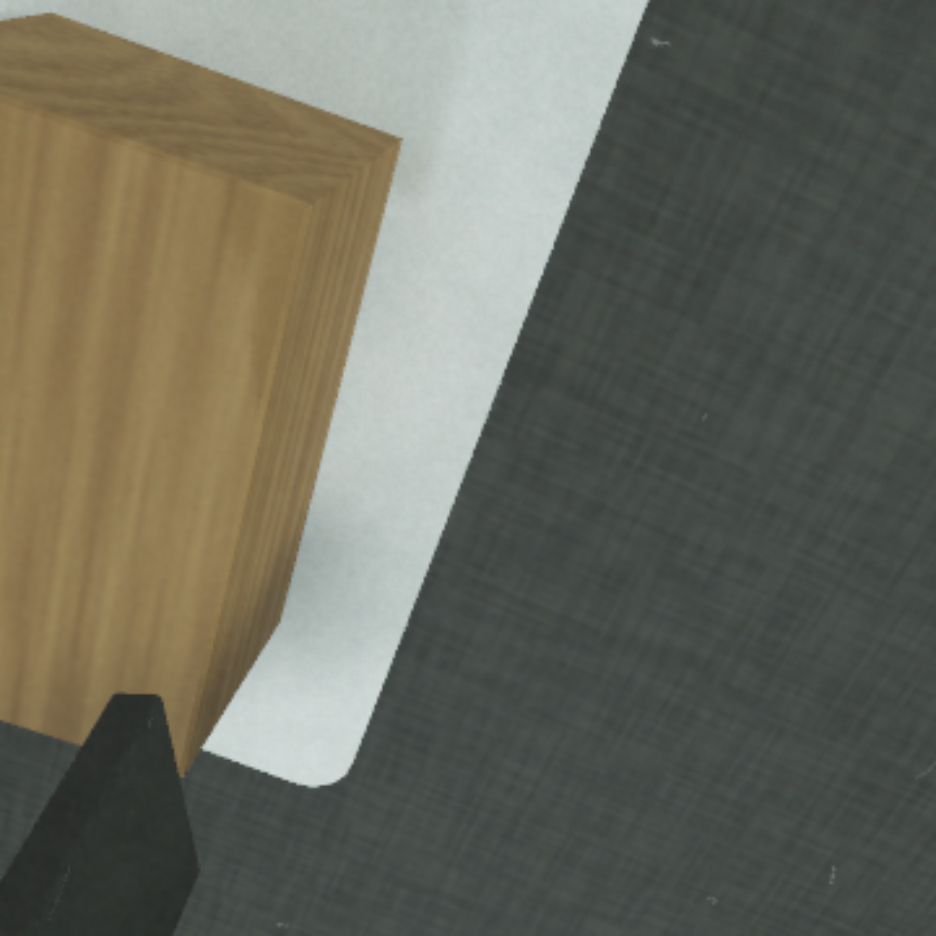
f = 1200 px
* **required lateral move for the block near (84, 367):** Left
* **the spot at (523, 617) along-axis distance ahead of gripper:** 3.1 inches
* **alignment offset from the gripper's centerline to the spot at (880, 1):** Right 1.3 inches, up 2.9 inches
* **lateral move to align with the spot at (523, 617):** Left 0.8 inches
